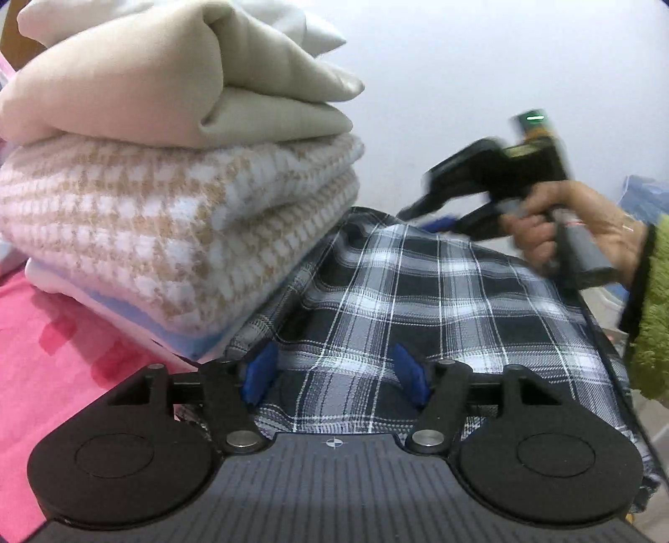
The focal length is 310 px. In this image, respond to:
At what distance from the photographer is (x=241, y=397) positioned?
7.2cm

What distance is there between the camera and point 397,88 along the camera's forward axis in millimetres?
862

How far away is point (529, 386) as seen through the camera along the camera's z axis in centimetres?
7.4

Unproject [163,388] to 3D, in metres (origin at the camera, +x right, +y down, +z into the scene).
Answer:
(-0.047, 0.032, 0.070)

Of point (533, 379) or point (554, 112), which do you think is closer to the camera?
point (533, 379)

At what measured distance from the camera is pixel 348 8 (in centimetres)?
78.5

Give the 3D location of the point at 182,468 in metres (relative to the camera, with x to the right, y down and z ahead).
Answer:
(-0.028, 0.036, 0.043)

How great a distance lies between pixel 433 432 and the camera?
58 millimetres

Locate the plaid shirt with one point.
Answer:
(418, 292)

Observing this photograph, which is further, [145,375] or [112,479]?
[145,375]

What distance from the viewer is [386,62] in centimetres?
83.5

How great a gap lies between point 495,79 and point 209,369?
3.450 feet

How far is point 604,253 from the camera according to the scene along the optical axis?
17.5 centimetres

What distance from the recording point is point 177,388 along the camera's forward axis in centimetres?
7.7

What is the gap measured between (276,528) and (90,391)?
0.572 ft

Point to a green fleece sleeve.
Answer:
[652,300]

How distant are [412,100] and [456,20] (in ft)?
1.11

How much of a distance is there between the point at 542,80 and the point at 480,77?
21.8 centimetres

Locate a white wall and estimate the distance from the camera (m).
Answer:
[460,62], 0.763 m

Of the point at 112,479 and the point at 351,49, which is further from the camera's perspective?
the point at 351,49
